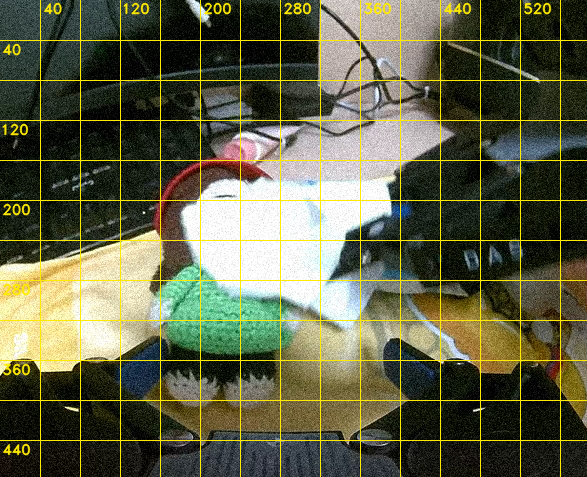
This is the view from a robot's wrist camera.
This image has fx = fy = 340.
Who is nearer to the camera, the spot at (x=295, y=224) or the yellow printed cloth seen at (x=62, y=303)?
the spot at (x=295, y=224)
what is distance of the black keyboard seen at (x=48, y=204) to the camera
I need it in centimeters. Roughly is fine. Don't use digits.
twenty-one centimetres
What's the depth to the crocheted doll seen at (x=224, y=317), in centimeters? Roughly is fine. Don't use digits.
thirteen centimetres
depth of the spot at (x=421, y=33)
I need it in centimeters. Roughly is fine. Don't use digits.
fifty centimetres
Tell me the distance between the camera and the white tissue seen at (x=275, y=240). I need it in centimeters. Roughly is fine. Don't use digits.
fourteen centimetres
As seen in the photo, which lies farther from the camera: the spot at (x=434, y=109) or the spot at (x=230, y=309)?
the spot at (x=434, y=109)
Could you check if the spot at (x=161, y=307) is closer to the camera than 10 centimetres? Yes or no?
no
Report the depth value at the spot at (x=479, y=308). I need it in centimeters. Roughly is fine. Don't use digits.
twenty-one centimetres
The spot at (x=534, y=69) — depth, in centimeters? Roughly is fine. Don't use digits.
thirty-six centimetres
